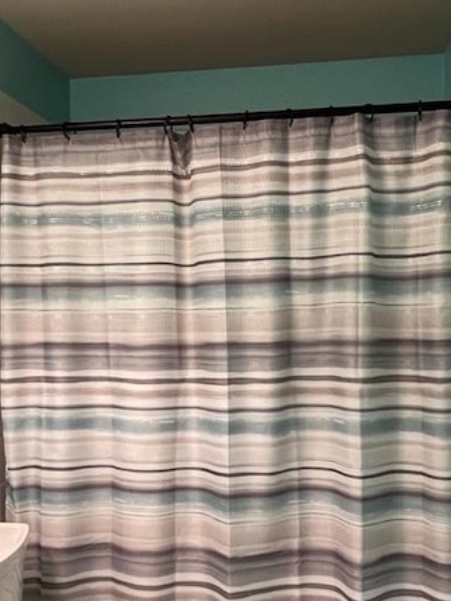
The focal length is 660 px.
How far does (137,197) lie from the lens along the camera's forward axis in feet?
6.30

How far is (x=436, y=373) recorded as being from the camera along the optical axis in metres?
1.78

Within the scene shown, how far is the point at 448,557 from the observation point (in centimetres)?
176

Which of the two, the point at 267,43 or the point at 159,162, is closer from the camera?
the point at 159,162

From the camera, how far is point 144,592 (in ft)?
6.29

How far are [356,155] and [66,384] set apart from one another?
3.45 feet

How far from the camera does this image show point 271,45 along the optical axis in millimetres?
2400

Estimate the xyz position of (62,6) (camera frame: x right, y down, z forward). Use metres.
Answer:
(-0.49, -0.87, 2.05)

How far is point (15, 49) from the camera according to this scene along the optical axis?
7.36 ft

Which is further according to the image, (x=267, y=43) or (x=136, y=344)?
(x=267, y=43)

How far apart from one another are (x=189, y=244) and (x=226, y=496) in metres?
0.73

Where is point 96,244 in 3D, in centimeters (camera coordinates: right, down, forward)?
(-38, -16, 195)

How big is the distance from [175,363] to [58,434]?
42 centimetres

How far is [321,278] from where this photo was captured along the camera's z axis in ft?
6.05

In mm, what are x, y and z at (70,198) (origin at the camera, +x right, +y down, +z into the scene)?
(-453, -293, 1959)

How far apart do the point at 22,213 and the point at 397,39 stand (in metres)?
1.42

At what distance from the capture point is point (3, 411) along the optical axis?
1.97m

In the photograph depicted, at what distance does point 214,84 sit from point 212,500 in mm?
1632

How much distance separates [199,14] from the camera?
213 cm

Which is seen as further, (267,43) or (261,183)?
(267,43)

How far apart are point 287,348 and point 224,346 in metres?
0.18
